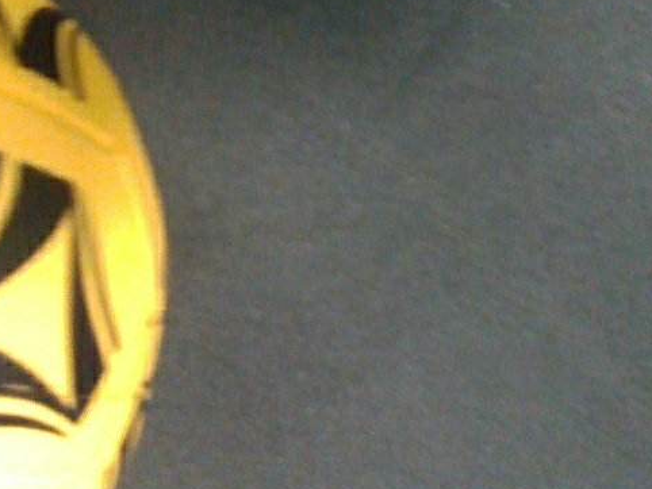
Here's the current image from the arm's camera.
Question: Estimate depth: the spot at <597, 131>. Round it.
Answer: 22 centimetres.

Question: How far is the spot at <27, 126> from the spot at <582, 261>? Round it.
Answer: 15 centimetres.

Question: Check the photo: how much farther is the spot at <582, 261> than the spot at <25, 18>? Round it.
Answer: 7 centimetres.

Question: The spot at <290, 193>: less than 10 centimetres from camera?
Answer: No.

Question: I'd like the distance from the camera to the spot at <12, 439>. Round it.
Answer: 13 centimetres.

Question: If you stretched a string from the spot at <25, 18> straight to the spot at <12, 439>, how long would it be? Round it.
Answer: 7 centimetres.

Question: How far is the spot at <27, 126> from where the picture was taken? Round it.
Answer: 13 centimetres.

